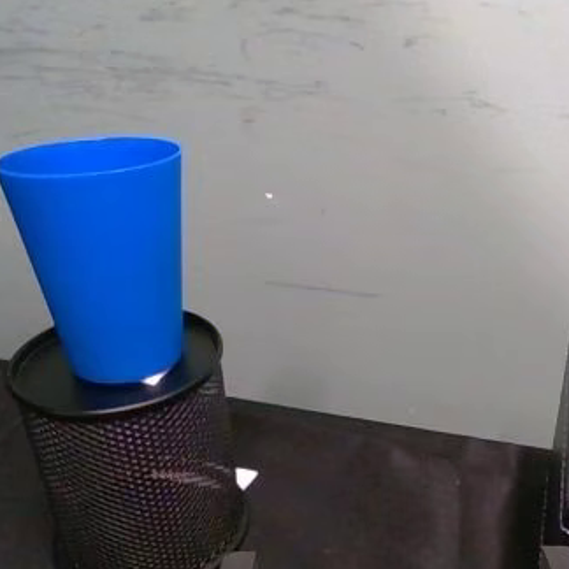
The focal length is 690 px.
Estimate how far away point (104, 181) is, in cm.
21.7
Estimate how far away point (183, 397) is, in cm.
25.6
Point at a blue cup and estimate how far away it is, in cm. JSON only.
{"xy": [93, 202], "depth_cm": 21.9}
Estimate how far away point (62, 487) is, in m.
0.266
